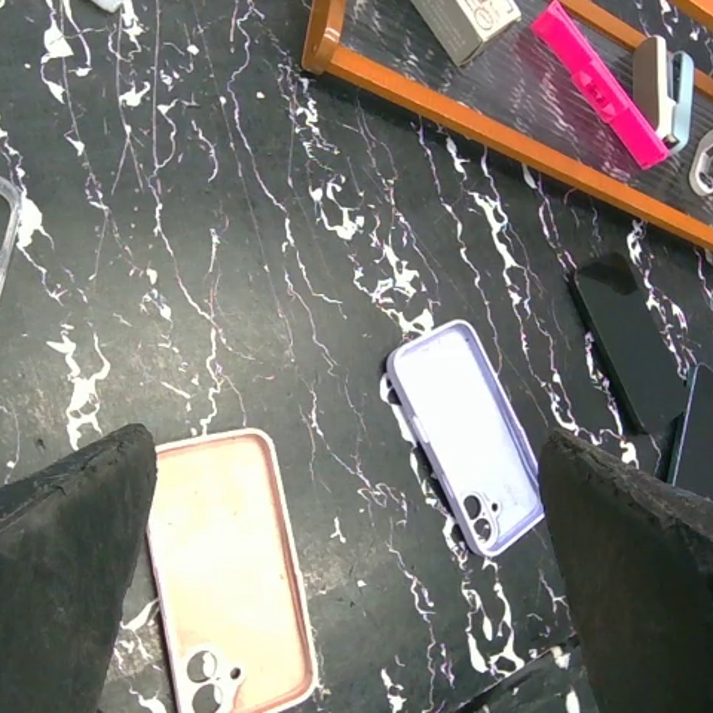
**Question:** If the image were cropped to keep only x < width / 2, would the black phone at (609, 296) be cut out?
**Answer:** yes

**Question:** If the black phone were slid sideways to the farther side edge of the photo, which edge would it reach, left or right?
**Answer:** left

